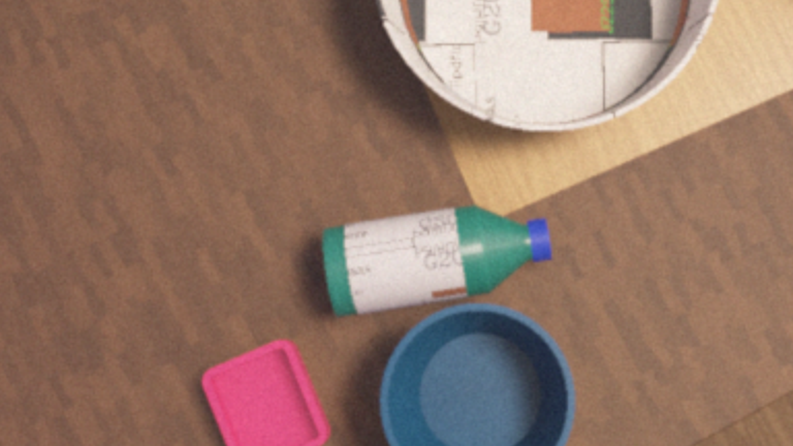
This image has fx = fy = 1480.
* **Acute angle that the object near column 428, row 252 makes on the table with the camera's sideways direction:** 9 degrees
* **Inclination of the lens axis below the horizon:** 84 degrees
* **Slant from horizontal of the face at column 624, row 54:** 0 degrees
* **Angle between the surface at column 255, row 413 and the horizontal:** 0 degrees
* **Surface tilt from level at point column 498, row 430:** 0 degrees
